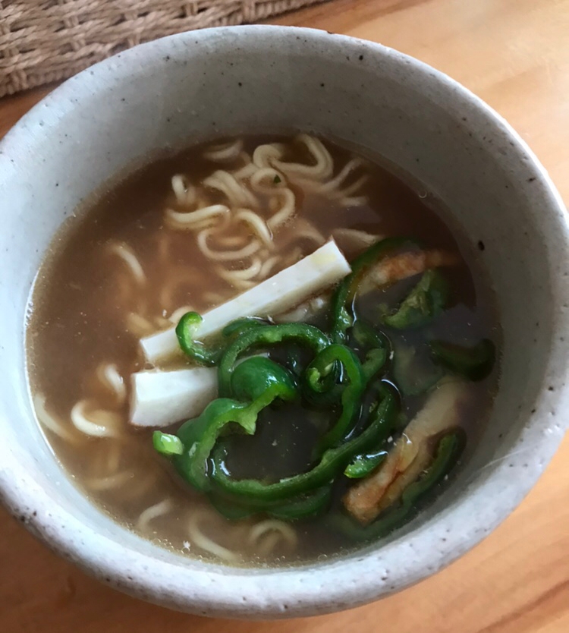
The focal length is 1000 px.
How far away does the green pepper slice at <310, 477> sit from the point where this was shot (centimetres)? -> around 26.7 cm
